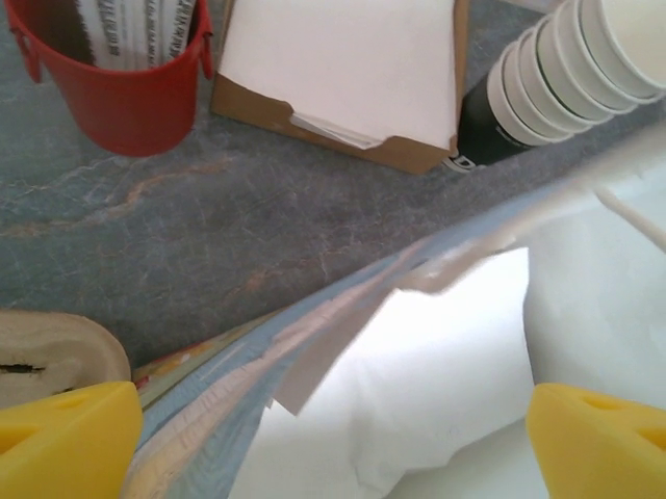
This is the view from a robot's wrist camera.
What's the camera depth reading for point <468, 54>? 45.5 cm
For this image, determine the depth of point <476, 76>. 45.3 cm
What is the true 3D distance from point <146, 45> to point <85, 296>? 17.7 cm
Guess how far point <375, 83> is from the lens. 35.1 cm
I need the actual distance from point <468, 54> to point <476, 76>, not the on-screen one. 2.7 cm
What's the camera depth reading for point <85, 296>? 29.1 cm
Point <87, 355> is how far from the camera? 21.8 cm
Point <52, 479>: less than 5 cm from camera? Yes or no? No
